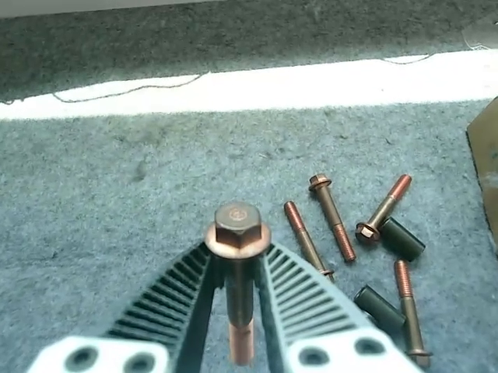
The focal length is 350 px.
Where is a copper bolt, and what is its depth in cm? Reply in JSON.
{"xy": [319, 183], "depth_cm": 29.6}
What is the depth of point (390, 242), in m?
0.285
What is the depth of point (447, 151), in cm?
32.5
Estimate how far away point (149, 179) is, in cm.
31.9
